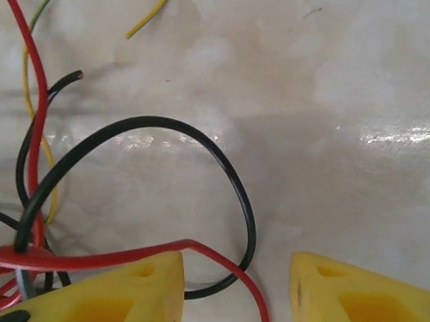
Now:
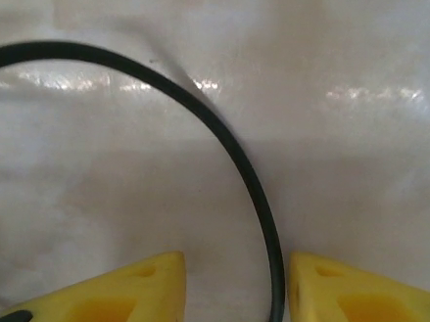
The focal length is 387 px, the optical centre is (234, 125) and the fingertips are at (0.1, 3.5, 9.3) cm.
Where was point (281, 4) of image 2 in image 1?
[236, 43]
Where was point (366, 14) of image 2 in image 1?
[283, 45]
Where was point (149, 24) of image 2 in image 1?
[166, 61]
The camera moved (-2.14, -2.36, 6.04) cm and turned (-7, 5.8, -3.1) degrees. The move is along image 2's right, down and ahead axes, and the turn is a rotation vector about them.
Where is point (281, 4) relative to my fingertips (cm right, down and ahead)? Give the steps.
Match in image 1: (236, 43)
Lens distortion: small
Corrected for the turn = (236, 43) rotated by (7, -5.8, 3.1) degrees = (202, -9)
Disparity in x = 202 - 281 = -79 px
Pixels from centre = 202 - 234 = -32 px
Depth = (focal length × move right - pixels from centre × move ahead) / disparity = (387 × (-2.14) - (-32) × 6.04) / (-79) = (-828.18 - (-193.28)) / (-79) = -634.9 / (-79) = 8.0 cm
Right of the camera = (x - centre x) × depth / focal length = (281 - 234) × 8.0 / 387 = 1.0 cm
Down from the camera = (y - centre y) × depth / focal length = (4 - 125) × 8.0 / 387 = -2.5 cm
From the fingertips = (right, down, depth) - fingertips = (1.0, -2.5, 8.0) - (0.1, 3.5, 9.3) = (0.9, -6.0, -1.3) cm
Would closing now pinch that exact spot? no
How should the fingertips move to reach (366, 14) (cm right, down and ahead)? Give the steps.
Match in image 1: (283, 45)
Lens distortion: small
Corrected for the turn = (283, 45) rotated by (7, -5.8, 3.1) degrees = (250, -3)
Disparity in x = 250 - 366 = -116 px
Pixels from centre = 250 - 234 = 16 px
Depth = (focal length × move right - pixels from centre × move ahead) / disparity = (387 × (-2.14) - 16 × 6.04) / (-116) = (-828.18 - 96.64) / (-116) = -924.82 / (-116) = 8.0 cm
Right of the camera = (x - centre x) × depth / focal length = (366 - 234) × 8.0 / 387 = 2.7 cm
Down from the camera = (y - centre y) × depth / focal length = (14 - 125) × 8.0 / 387 = -2.3 cm
From the fingertips = (right, down, depth) - fingertips = (2.7, -2.3, 8.0) - (0.1, 3.5, 9.3) = (2.6, -5.8, -1.3) cm
Would closing now pinch that exact spot? no
